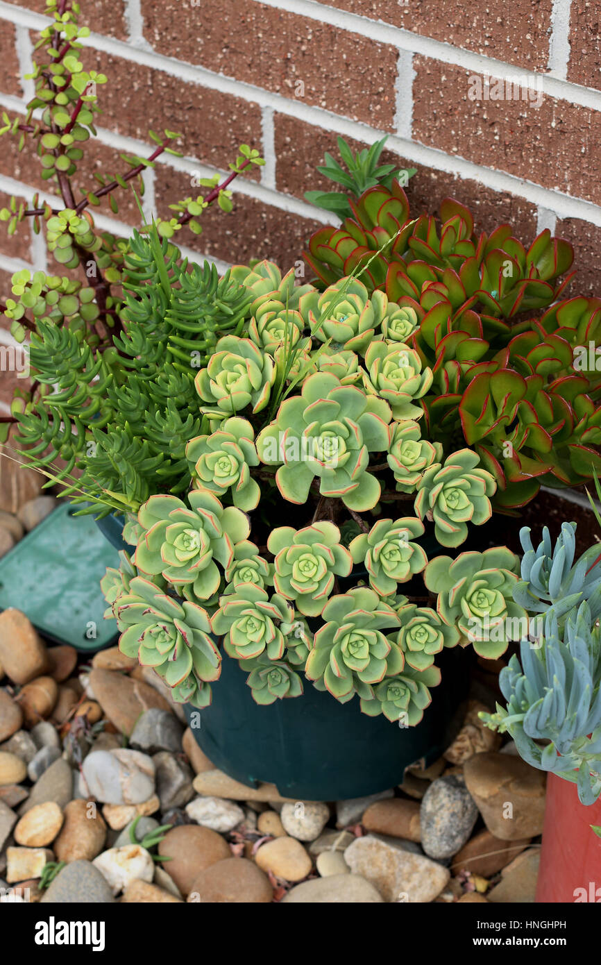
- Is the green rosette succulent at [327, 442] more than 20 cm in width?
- Nope.
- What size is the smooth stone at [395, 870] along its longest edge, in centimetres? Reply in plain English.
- The longest visible dimension of the smooth stone at [395, 870] is 9 cm.
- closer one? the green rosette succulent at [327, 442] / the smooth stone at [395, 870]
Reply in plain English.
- From the camera's viewpoint, the closer of the green rosette succulent at [327, 442] and the smooth stone at [395, 870] is the green rosette succulent.
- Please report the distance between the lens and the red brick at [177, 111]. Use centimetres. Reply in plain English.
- Measured from the camera, the red brick at [177, 111] is 129 cm away.
